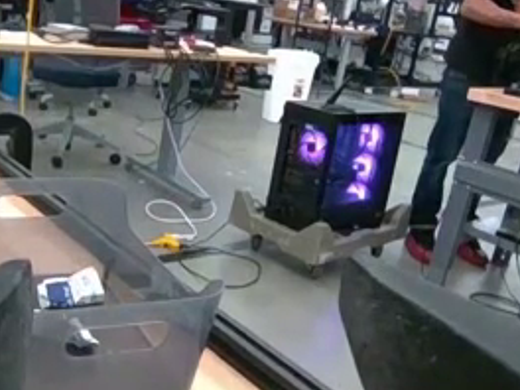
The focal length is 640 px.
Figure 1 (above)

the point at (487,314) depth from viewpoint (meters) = 0.09
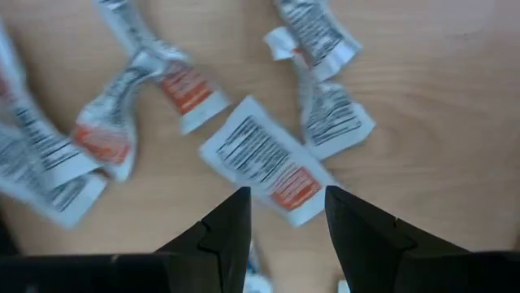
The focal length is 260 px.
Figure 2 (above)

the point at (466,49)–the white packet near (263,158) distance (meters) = 0.09
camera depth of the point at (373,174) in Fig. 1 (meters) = 2.57
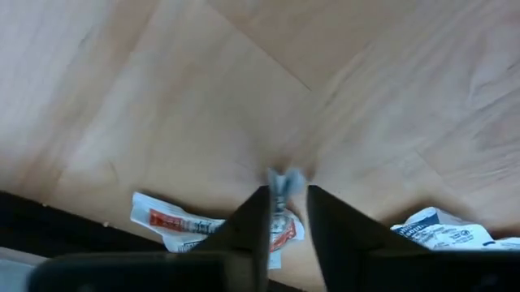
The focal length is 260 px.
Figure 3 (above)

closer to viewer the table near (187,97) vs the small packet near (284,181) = table
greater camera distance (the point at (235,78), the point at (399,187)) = point at (399,187)
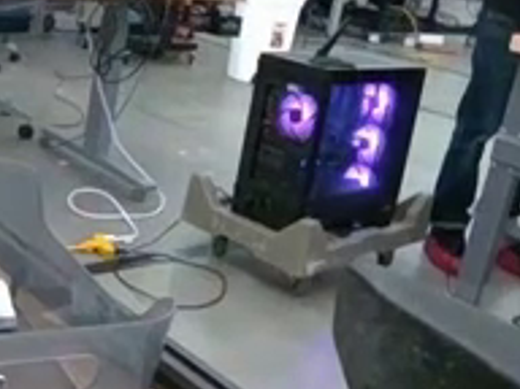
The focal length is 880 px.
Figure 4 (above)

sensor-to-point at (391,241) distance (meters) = 2.64
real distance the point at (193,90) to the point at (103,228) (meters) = 1.88
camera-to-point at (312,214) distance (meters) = 2.46
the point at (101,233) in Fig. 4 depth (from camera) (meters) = 2.61
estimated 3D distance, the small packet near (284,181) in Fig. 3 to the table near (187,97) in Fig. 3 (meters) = 0.05
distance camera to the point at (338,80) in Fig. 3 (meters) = 0.08
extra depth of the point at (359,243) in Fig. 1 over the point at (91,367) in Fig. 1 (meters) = 2.20
